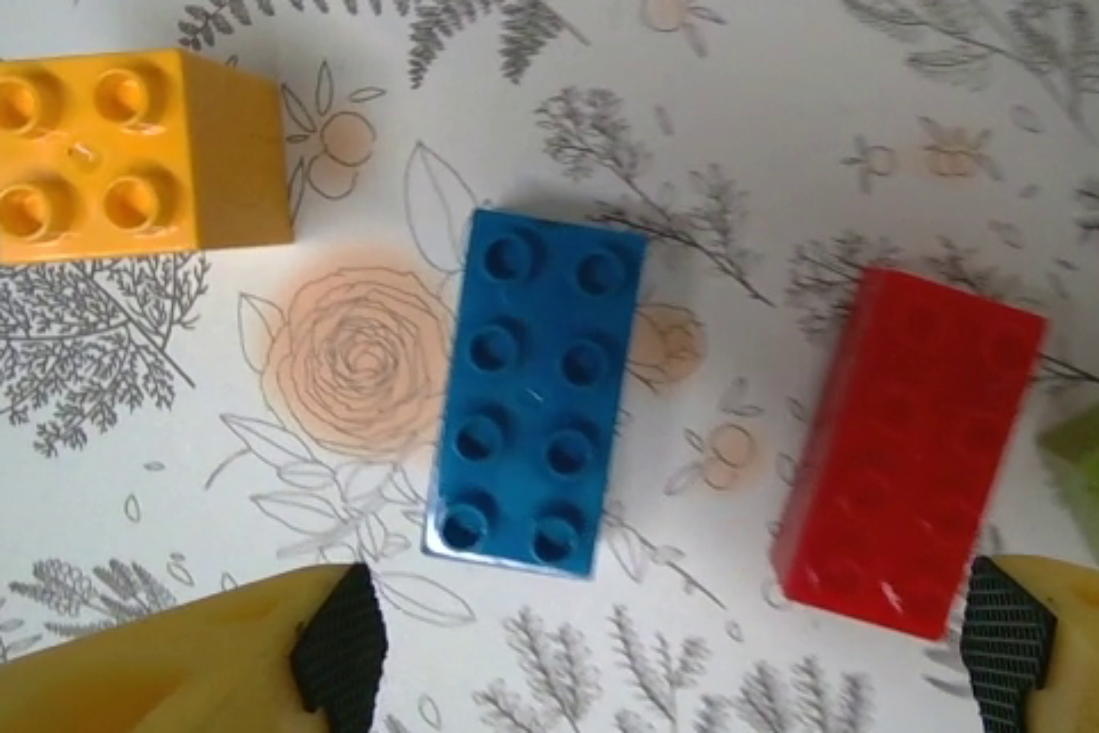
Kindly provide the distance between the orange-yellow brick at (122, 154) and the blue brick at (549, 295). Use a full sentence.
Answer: In the real scene, the orange-yellow brick at (122, 154) and the blue brick at (549, 295) are separated by 70 millimeters, point to point.
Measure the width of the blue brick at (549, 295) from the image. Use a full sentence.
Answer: From the image, the width of the blue brick at (549, 295) is estimated at 30 millimeters.
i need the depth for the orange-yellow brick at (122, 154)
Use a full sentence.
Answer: The orange-yellow brick at (122, 154) is at a depth of 136 millimeters.
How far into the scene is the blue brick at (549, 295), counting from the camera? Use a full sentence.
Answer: The z-distance from the camera to the blue brick at (549, 295) is 158 millimeters.
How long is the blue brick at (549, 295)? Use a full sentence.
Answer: In the real world, the longest dimension of the blue brick at (549, 295) is about 62 millimeters.
